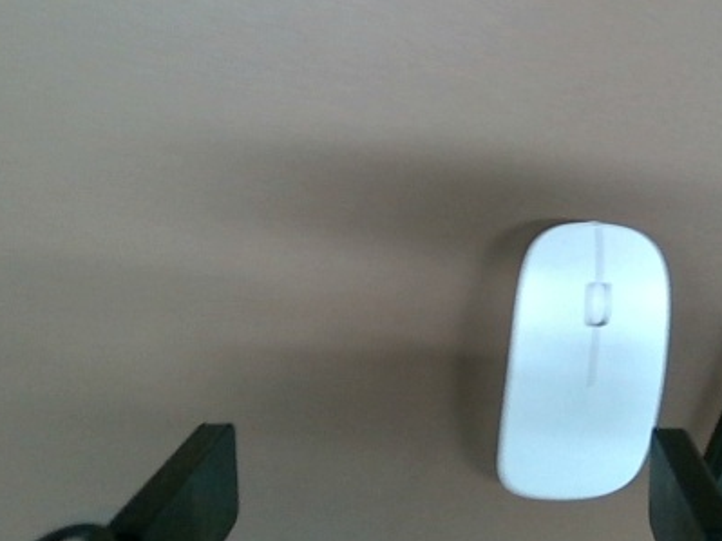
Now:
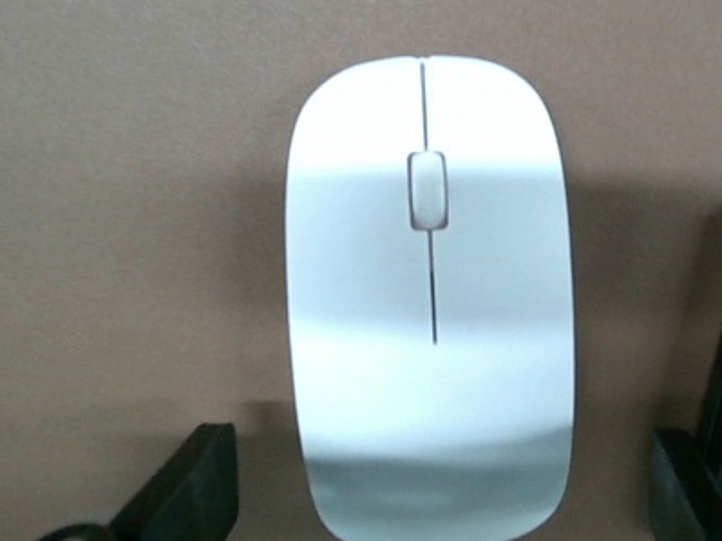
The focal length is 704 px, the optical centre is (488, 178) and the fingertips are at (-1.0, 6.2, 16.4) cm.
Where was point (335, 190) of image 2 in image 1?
[545, 299]
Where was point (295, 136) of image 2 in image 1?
[523, 266]
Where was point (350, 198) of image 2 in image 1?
[552, 304]
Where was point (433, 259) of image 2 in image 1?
[593, 342]
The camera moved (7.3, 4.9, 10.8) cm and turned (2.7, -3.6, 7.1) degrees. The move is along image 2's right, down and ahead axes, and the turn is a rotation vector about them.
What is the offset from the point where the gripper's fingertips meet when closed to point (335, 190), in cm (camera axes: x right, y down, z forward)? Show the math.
In image 1: (545, 299)
Lens distortion: small
With the camera's turn undone = (545, 299) rotated by (-2.7, 3.6, -7.1) degrees = (607, 324)
Disparity in x = 607 - 335 = 272 px
Pixels from centre = 607 - 488 = 119 px
Depth = (focal length * move right - pixels from centre * move ahead) / disparity = (704 * 7.3 - 119 * 10.8) / 272 = (5139.2 - 1285.2) / 272 = 3854 / 272 = 14.2 cm
Right of the camera = (x - centre x) * depth / focal length = (335 - 488) * 14.2 / 704 = -3.1 cm
Down from the camera = (y - centre y) * depth / focal length = (190 - 178) * 14.2 / 704 = 0.2 cm
From the fingertips = (right, down, depth) - fingertips = (-3.1, 0.2, 14.2) - (-1.0, 6.2, 16.4) = (-2.1, -6.0, -2.2) cm
Would closing now pinch that exact spot? no
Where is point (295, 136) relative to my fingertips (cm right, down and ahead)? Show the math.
In image 1: (523, 266)
Lens distortion: small
With the camera's turn undone = (523, 266) rotated by (-2.7, 3.6, -7.1) degrees = (581, 293)
Disparity in x = 581 - 295 = 286 px
Pixels from centre = 581 - 488 = 93 px
Depth = (focal length * move right - pixels from centre * move ahead) / disparity = (704 * 7.3 - 93 * 10.8) / 286 = (5139.2 - 1004.4) / 286 = 4134.8 / 286 = 14.5 cm
Right of the camera = (x - centre x) * depth / focal length = (295 - 488) * 14.5 / 704 = -4.0 cm
Down from the camera = (y - centre y) * depth / focal length = (136 - 178) * 14.5 / 704 = -0.9 cm
From the fingertips = (right, down, depth) - fingertips = (-4.0, -0.9, 14.5) - (-1.0, 6.2, 16.4) = (-3.0, -7.1, -1.9) cm
Would closing now pinch that exact spot? no
